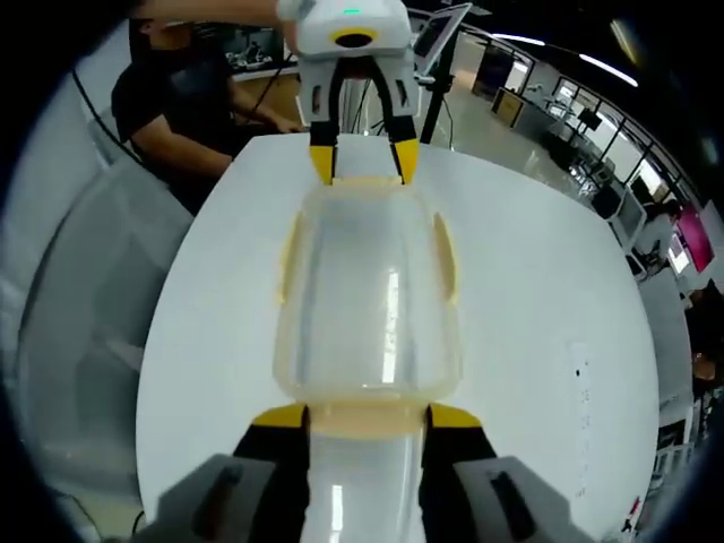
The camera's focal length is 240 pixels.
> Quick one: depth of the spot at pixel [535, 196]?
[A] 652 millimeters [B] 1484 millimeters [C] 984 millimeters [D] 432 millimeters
D
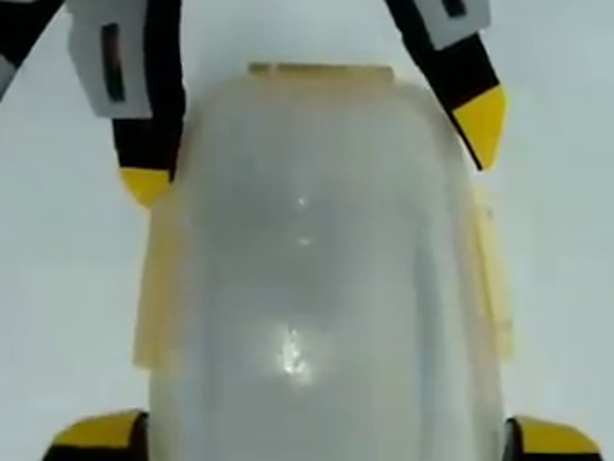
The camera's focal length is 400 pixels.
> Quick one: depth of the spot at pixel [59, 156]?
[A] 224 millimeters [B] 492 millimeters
A
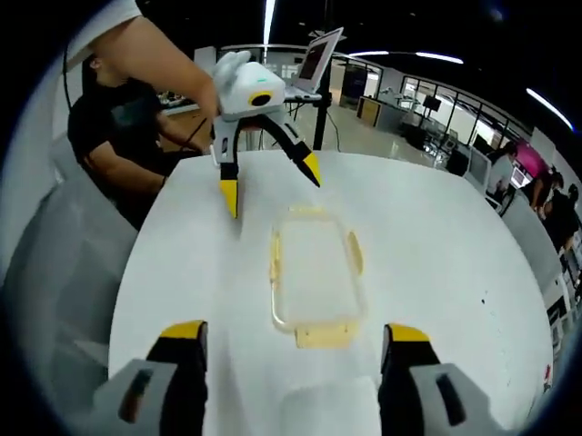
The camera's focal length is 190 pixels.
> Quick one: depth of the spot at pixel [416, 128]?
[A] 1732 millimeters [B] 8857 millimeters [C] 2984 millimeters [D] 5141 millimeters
C
